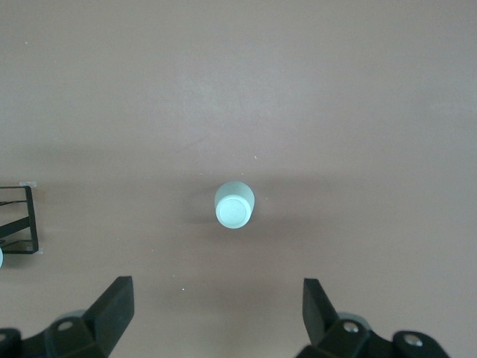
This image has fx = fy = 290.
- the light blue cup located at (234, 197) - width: 6.4 centimeters
